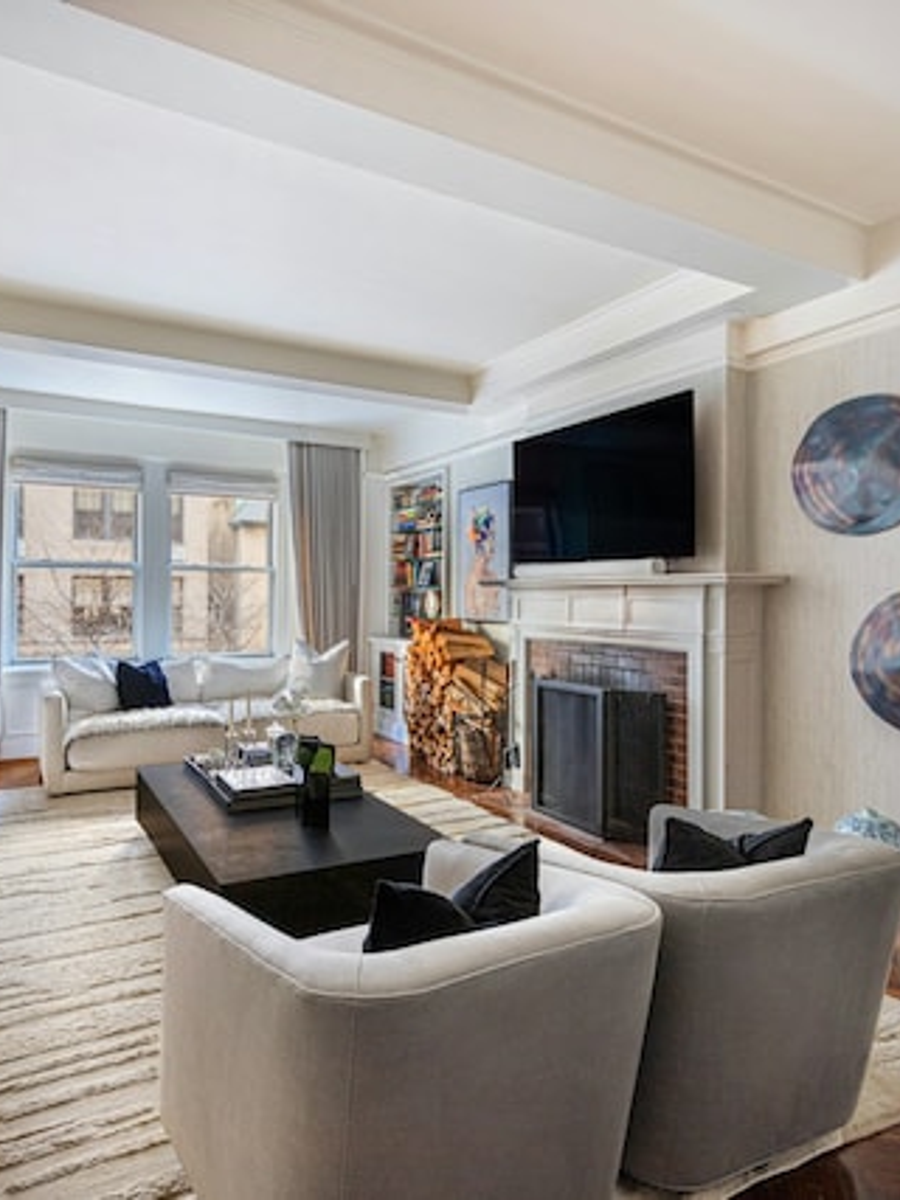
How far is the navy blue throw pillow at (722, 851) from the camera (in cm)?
168.8
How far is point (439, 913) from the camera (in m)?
1.42
